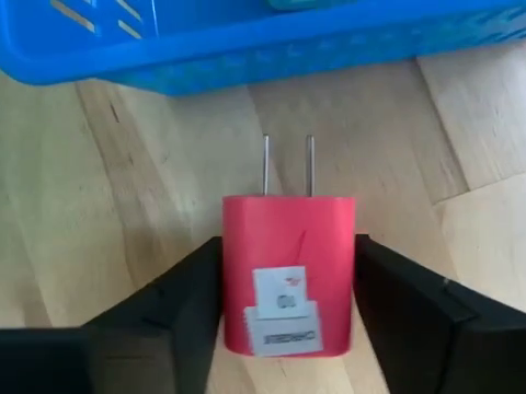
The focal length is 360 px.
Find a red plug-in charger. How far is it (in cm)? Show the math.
Pixel: (288, 233)
Edges: (224, 246), (353, 246)
Span in pixels = 353 - 224 = 129 px
Actual span ≈ 3.3 cm
Distance from the camera = focal length · actual span / span in pixels = 360 · 3.3 / 129 = 9.2 cm
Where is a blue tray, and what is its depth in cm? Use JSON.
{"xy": [171, 47], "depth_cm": 6.2}
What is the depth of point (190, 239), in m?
0.120
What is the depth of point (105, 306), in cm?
12.1
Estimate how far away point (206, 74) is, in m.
0.090
